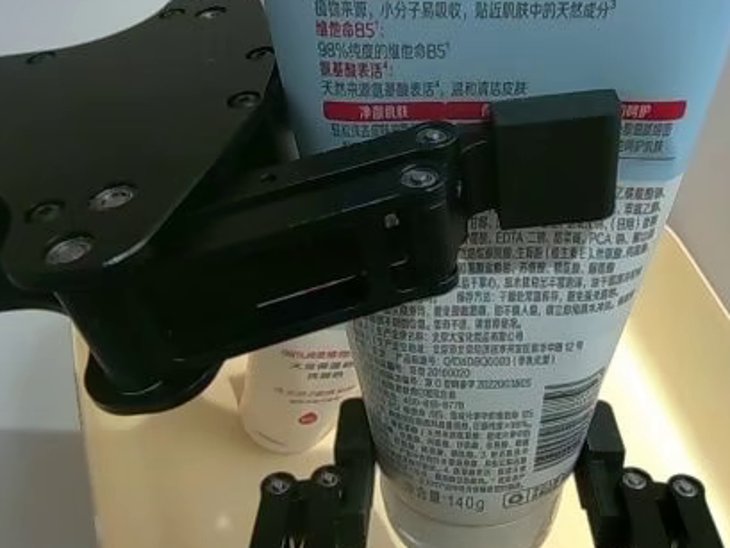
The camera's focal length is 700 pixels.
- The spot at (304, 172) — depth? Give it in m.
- It's 0.099 m away.
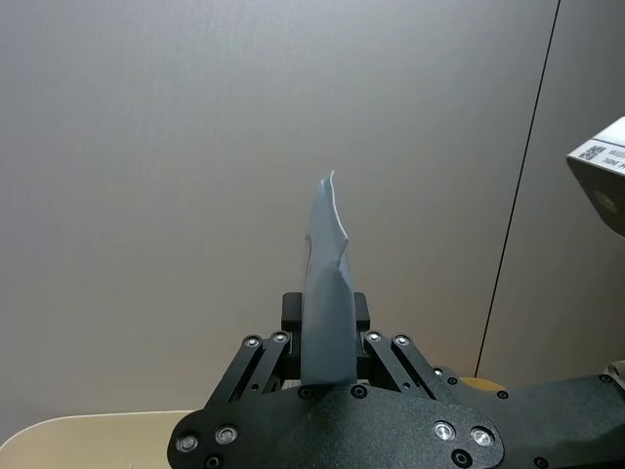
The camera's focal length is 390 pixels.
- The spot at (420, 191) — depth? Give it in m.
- It's 0.523 m away.
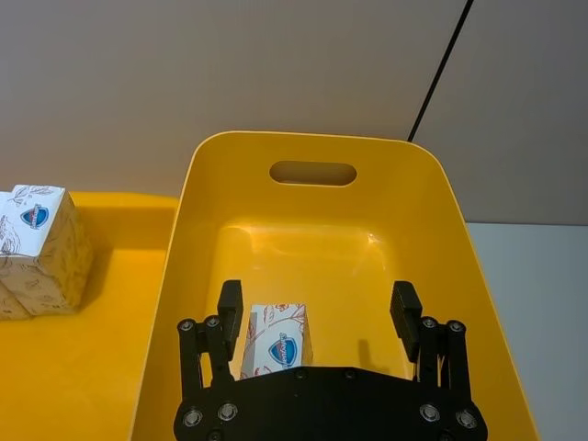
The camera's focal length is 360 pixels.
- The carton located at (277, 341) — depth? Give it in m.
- It's 0.213 m away.
